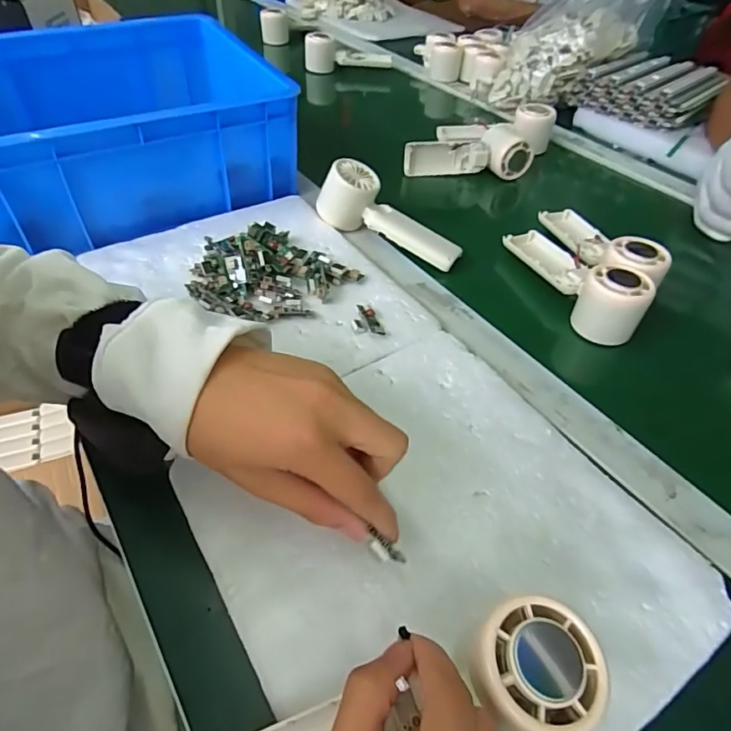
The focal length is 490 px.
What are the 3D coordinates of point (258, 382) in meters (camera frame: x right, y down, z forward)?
(-0.053, 0.008, 0.243)

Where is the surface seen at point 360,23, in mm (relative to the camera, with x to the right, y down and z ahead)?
(-10, -778, 1111)

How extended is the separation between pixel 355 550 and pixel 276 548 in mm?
48

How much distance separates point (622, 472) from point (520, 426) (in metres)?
0.076

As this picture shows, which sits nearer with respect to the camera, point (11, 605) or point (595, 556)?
point (11, 605)

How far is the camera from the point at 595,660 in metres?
0.214

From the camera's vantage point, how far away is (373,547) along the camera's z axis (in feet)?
0.846

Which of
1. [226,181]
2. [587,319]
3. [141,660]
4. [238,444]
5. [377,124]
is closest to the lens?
[238,444]

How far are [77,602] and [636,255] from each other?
499 millimetres

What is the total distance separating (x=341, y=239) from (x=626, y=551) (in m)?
0.383

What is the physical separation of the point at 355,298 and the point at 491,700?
32.2 cm

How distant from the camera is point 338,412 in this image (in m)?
0.242

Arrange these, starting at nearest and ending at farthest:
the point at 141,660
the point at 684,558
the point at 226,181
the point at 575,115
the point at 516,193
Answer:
the point at 684,558, the point at 141,660, the point at 226,181, the point at 516,193, the point at 575,115

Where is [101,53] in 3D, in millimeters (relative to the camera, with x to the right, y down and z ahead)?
(-311, -367, 577)

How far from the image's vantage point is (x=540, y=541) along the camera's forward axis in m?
0.302

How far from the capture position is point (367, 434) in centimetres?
24.8

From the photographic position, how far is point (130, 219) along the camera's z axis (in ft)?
1.637

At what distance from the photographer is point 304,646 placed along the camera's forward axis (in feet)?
0.849

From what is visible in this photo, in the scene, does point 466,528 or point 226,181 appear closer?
point 466,528

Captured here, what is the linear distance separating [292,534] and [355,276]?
0.248 meters

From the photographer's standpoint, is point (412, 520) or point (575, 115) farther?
point (575, 115)

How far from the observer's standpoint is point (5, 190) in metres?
0.418

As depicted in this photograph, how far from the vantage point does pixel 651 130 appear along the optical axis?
0.713 metres
